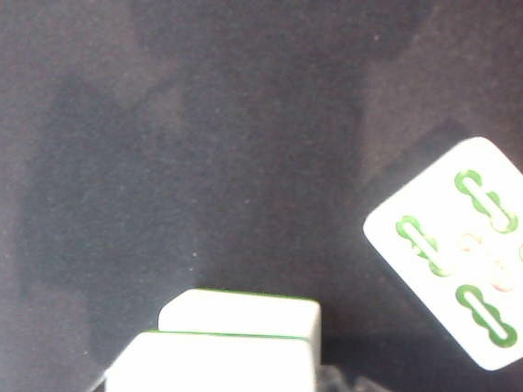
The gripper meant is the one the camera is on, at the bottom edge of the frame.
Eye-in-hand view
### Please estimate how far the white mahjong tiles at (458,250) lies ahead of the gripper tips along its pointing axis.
1.6 cm

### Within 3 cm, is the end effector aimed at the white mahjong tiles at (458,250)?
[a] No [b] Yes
[a] No

